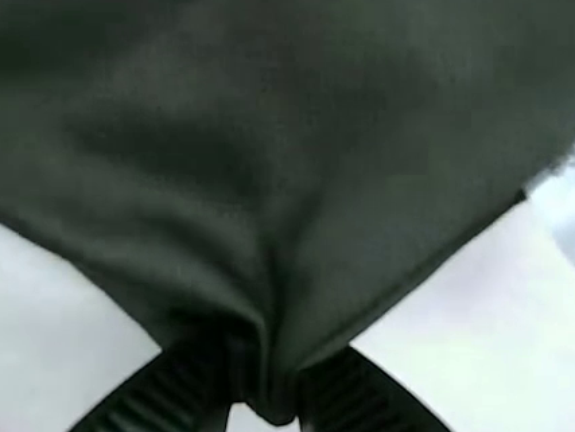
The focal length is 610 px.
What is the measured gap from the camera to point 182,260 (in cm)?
12.3

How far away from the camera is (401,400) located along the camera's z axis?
98 mm

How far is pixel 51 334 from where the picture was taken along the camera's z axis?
5.44 inches

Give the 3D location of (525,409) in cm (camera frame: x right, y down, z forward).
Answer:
(5.7, 4.6, 14.3)

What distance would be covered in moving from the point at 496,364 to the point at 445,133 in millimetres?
58

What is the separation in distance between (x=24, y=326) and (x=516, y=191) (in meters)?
0.11

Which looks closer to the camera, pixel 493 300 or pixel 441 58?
pixel 441 58

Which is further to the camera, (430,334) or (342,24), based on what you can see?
(430,334)

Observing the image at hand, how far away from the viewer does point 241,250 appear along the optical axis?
12.3 cm

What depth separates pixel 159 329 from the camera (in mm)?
131

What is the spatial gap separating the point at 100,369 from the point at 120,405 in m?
0.05

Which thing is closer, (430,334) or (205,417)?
(205,417)

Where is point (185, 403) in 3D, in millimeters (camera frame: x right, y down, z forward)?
(-17, 31, 99)

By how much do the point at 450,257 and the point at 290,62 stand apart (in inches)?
1.98

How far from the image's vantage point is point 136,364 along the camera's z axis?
0.460ft

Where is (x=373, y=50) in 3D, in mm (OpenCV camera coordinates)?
(16, -30, 113)

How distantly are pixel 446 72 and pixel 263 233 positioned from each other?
1.83 inches

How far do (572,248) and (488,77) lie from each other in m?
0.04

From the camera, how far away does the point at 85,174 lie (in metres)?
0.12

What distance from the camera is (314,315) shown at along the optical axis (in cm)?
12.1

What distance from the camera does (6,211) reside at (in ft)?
0.40
